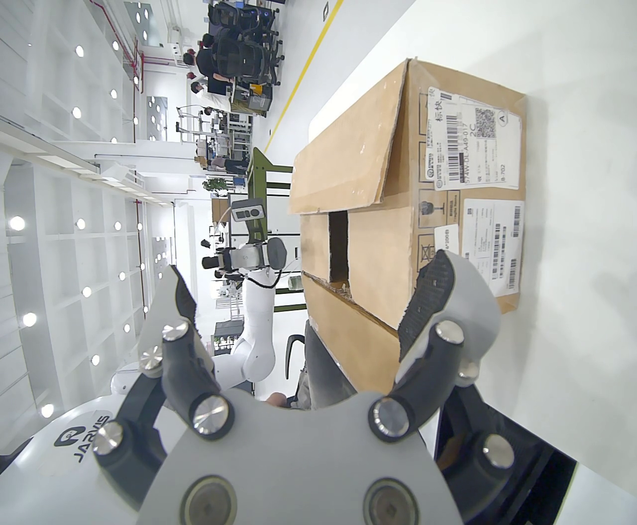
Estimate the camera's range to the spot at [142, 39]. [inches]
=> approx. 210.0 inches
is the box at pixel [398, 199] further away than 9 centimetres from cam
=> yes
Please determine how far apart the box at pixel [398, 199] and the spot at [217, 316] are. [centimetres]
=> approx. 708.5 centimetres
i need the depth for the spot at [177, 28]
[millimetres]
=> approx. 4762 millimetres
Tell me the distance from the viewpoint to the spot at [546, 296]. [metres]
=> approx. 0.228 metres
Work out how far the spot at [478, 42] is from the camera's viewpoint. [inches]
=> approx. 10.4 inches
